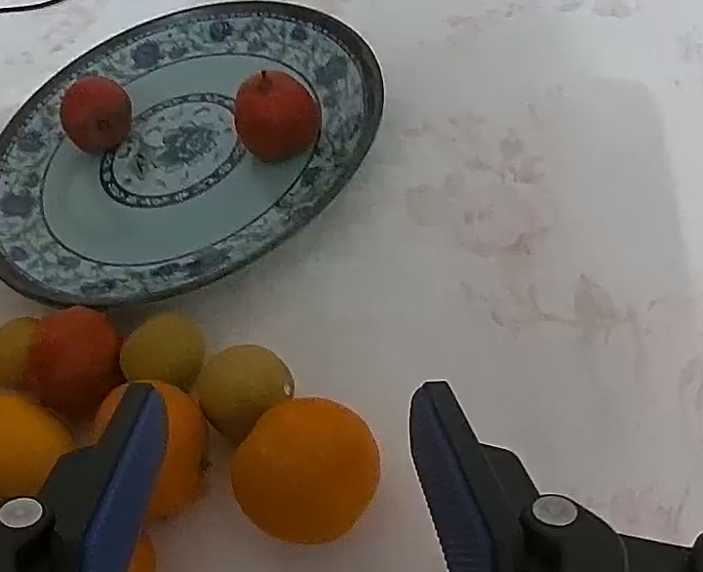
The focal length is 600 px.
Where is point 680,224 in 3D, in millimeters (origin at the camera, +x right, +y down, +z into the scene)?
(112, -18, 181)

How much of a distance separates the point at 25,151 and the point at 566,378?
0.786ft

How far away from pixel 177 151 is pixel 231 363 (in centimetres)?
11.6

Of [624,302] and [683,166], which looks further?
[683,166]

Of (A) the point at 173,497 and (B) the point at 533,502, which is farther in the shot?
(A) the point at 173,497

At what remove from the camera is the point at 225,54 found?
0.870ft

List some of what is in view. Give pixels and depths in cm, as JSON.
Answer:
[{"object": "white floral cloth", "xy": [682, 270], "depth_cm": 17.2}, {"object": "blue-patterned plate", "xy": [340, 173], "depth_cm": 19.8}, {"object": "big orange", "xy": [306, 470], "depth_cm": 12.6}]

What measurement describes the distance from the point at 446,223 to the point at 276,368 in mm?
79

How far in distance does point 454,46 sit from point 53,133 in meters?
0.191

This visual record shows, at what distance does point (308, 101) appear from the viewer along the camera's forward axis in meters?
0.207

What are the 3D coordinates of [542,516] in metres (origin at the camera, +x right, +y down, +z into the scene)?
(0.028, 0.033, 0.079)

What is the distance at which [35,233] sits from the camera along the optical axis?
0.214 metres

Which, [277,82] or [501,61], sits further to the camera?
[501,61]

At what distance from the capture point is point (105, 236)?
211 millimetres

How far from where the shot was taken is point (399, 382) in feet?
0.554

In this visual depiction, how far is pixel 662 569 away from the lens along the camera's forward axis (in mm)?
73

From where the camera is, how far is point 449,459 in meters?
0.095

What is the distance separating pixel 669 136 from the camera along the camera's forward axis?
0.203 metres
